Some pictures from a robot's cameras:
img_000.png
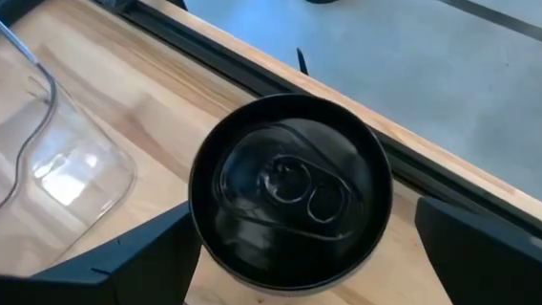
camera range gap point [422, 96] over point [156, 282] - 117 cm
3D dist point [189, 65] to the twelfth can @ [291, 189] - 25 cm
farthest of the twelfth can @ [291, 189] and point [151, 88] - point [151, 88]
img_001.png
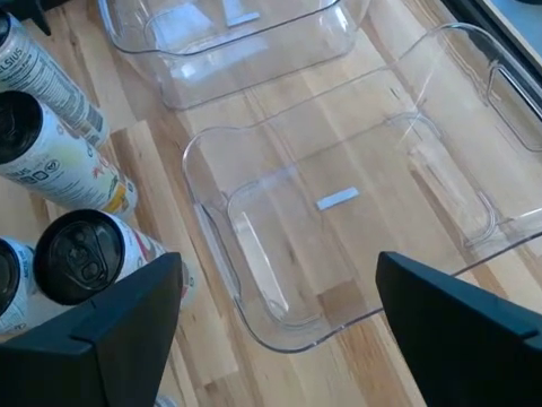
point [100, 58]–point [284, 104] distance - 24 cm
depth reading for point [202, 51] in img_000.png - 30 cm
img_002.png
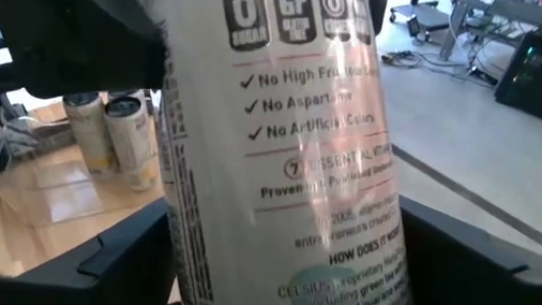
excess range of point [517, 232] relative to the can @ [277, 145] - 157 cm
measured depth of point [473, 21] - 285 cm
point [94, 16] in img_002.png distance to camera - 8 cm
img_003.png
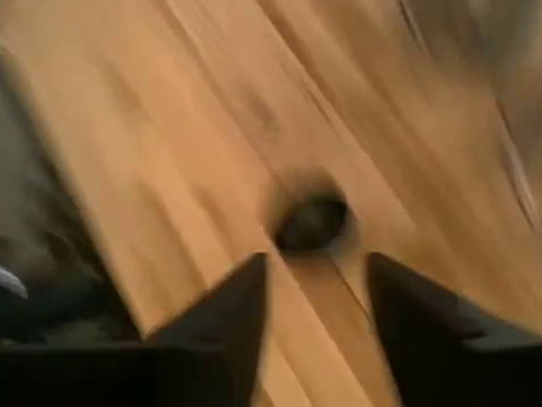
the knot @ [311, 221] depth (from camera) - 38 cm
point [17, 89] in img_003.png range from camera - 52 cm
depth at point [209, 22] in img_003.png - 44 cm
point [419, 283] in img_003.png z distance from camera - 8 cm
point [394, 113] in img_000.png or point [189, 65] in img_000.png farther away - point [394, 113] in img_000.png
